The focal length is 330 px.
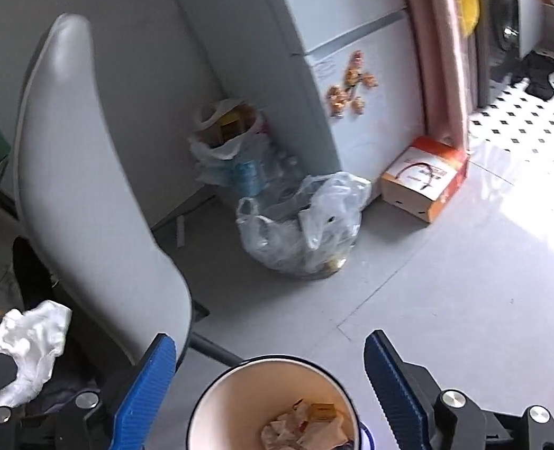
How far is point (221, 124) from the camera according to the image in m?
1.020

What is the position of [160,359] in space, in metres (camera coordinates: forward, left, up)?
(0.094, 0.038, -0.043)

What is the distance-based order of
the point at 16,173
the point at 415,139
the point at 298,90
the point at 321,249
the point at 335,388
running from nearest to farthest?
the point at 16,173 < the point at 335,388 < the point at 298,90 < the point at 321,249 < the point at 415,139

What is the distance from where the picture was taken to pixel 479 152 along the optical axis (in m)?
1.054

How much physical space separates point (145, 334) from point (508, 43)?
182.4cm

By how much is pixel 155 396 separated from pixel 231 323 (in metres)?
0.889

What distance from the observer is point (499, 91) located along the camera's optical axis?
49.59 inches

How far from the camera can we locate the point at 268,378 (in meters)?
0.451

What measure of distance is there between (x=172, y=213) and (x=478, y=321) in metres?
1.133

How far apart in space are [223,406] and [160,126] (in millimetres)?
944

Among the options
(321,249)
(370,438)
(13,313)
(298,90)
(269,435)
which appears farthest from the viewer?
(321,249)

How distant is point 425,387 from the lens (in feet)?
0.253

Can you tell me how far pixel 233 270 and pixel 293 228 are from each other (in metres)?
0.296

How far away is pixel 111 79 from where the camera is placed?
881 millimetres

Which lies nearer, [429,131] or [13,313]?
[13,313]

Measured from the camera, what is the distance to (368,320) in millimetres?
812

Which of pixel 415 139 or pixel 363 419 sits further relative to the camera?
pixel 415 139

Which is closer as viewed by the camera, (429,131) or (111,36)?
(111,36)

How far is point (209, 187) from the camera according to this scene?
130.1 centimetres

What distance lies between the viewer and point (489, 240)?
0.826m

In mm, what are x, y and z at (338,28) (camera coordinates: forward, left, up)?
(662, -148, 468)

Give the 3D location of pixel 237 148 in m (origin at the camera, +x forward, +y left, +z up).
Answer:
(0.903, 0.111, 0.217)

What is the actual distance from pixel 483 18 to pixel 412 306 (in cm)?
112.3
